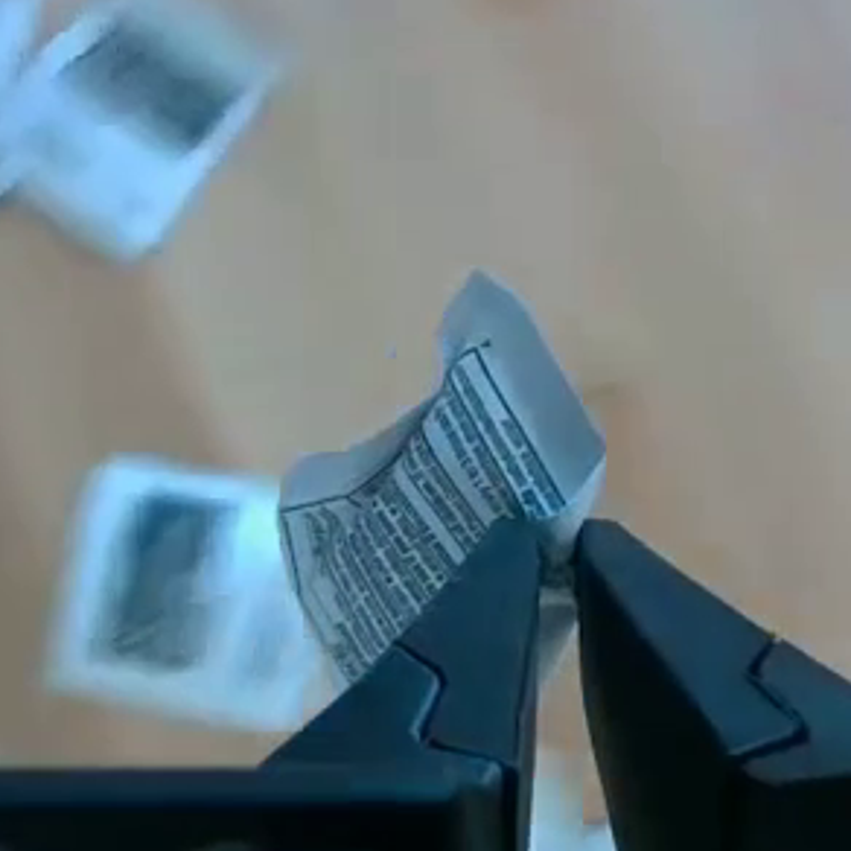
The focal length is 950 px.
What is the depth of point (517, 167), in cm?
22.2
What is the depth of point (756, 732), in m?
0.06
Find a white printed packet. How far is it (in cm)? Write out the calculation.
Pixel: (182, 639)
Edge pixels: (173, 716), (221, 476)
Size in pixels = sqrt((221 - 173)^2 + (716 - 476)^2) = 245 px
Actual size ≈ 5.2 cm
Depth = focal length * actual size / size in pixels = 950 * 5.2 / 245 = 20.2 cm
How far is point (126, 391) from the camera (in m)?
0.22
